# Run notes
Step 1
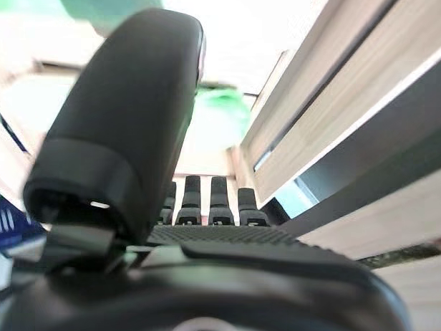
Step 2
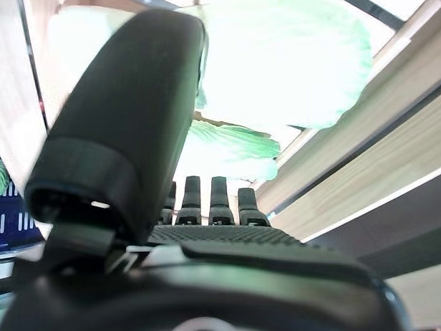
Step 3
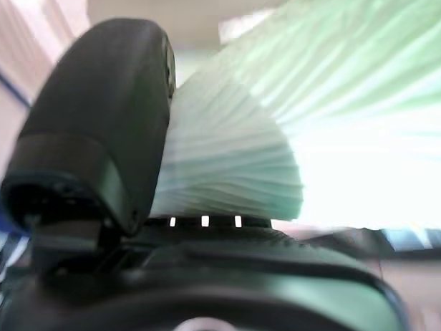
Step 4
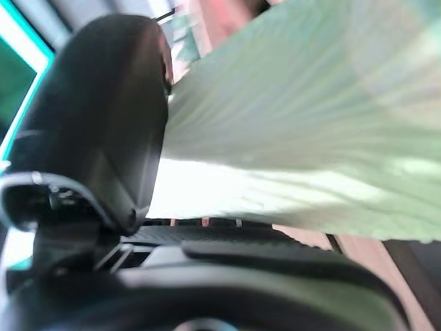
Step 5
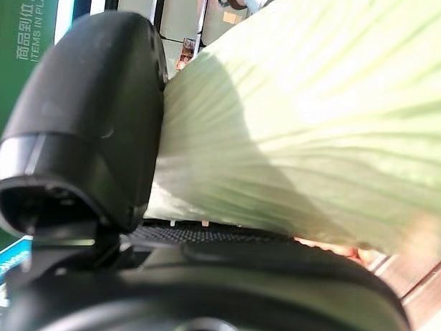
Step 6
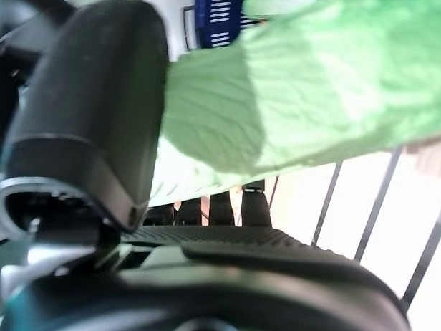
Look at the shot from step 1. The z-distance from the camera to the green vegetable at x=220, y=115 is 29.0 cm.
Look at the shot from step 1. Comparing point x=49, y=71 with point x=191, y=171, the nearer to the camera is point x=49, y=71.
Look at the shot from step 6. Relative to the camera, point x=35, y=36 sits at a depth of 13.7 cm.
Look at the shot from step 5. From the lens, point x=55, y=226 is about 5.1 cm away.
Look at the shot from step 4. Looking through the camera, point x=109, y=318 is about 3.8 cm away.
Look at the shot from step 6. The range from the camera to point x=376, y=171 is 35.8 cm.
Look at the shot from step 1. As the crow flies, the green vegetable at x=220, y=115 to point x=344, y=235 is 20.1 cm.
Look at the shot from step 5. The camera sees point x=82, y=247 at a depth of 4.9 cm.
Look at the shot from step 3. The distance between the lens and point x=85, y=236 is 4.9 cm.
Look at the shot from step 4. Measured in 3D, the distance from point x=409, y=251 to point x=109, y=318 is 29.3 cm.
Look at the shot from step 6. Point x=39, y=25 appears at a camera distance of 13.5 cm.
